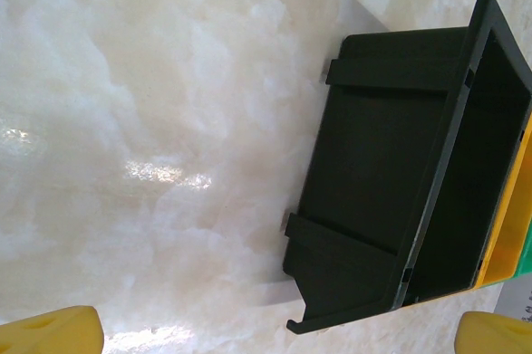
### Please report the left/right offset of the orange-yellow bin at (530, 167) from the gripper. Report lengths in millimeters. Roughly is fine. Answer in JSON. Count right as positive.
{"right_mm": 226}

### From the fingertips, how far forward (along the gripper axis) is the orange-yellow bin at (530, 167) in millimeters? Roughly is fine. Answer in JSON.
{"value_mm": 229}

